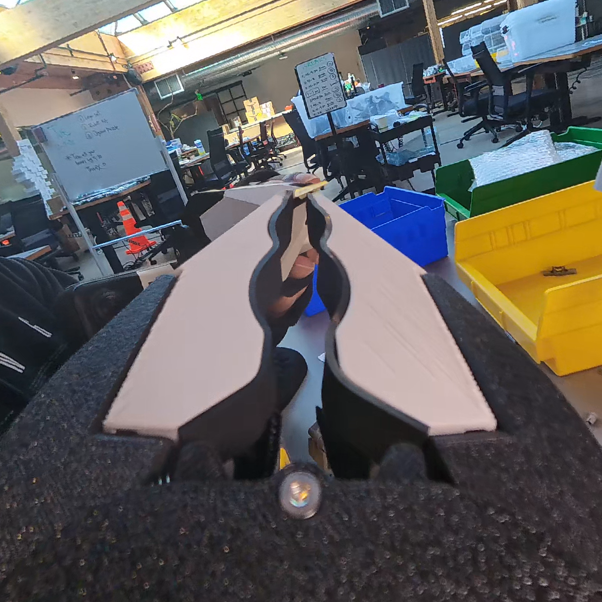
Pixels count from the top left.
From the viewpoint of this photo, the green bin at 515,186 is 61.4 centimetres away.
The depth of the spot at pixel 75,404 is 7.1 centimetres.
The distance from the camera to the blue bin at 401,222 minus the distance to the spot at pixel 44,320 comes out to 18.9 centimetres.
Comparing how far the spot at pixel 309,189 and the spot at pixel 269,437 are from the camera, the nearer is the spot at pixel 309,189.
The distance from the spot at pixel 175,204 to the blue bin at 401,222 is 375.0 centimetres.
